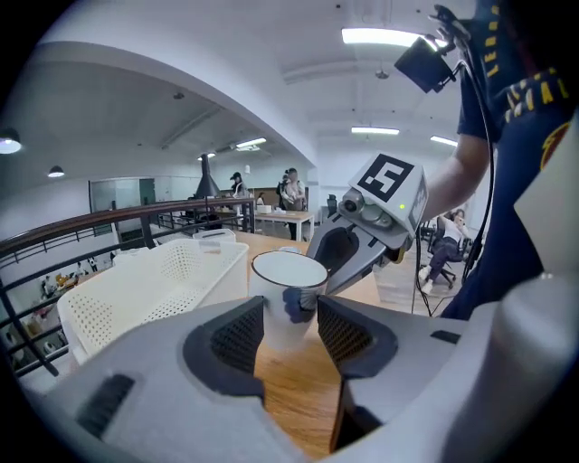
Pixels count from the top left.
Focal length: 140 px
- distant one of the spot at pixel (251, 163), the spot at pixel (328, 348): The spot at pixel (251, 163).
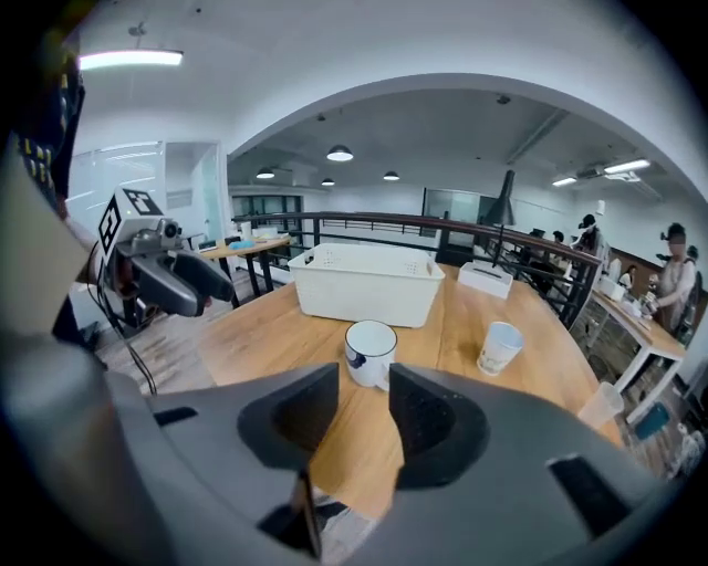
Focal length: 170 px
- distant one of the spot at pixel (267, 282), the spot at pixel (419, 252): The spot at pixel (267, 282).
